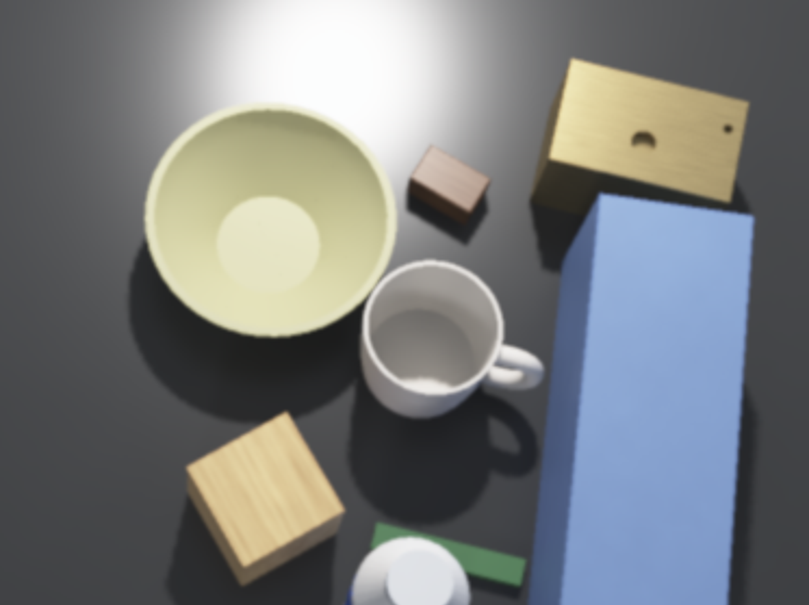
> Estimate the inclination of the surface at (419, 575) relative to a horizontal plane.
About 0°
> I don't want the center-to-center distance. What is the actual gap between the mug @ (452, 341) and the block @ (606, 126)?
About 7.8 cm
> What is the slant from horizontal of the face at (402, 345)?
About 0°
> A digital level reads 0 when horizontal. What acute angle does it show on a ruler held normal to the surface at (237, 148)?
About 38°
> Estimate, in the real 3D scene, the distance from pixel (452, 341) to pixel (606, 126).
About 14.0 cm
